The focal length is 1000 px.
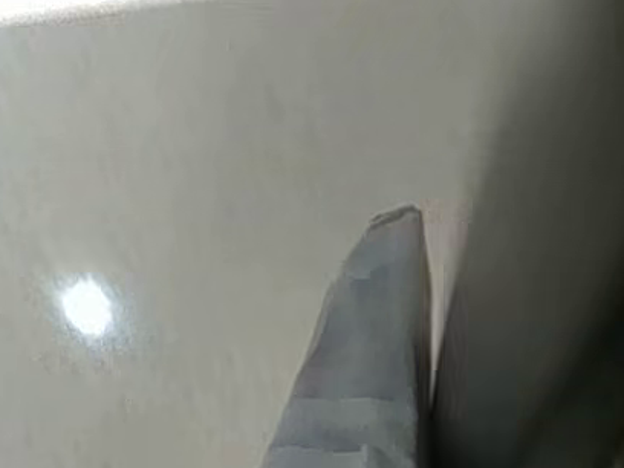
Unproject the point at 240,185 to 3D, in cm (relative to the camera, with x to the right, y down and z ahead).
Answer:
(-2.6, -1.8, 39.7)

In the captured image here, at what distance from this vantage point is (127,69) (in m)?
0.459

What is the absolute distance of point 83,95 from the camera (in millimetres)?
456

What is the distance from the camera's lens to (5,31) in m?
0.499

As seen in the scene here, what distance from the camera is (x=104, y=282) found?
383 mm

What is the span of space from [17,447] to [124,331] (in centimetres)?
5.4

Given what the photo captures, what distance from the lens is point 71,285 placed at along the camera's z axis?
1.268 feet

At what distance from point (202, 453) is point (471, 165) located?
0.483 feet

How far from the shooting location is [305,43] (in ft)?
1.443

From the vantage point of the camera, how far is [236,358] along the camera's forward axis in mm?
345

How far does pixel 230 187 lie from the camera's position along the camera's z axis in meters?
0.398

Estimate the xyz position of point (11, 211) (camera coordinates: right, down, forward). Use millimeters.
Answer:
(-120, -8, 420)

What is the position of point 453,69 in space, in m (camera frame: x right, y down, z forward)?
(0.059, -0.067, 0.407)

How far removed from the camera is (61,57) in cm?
47.7
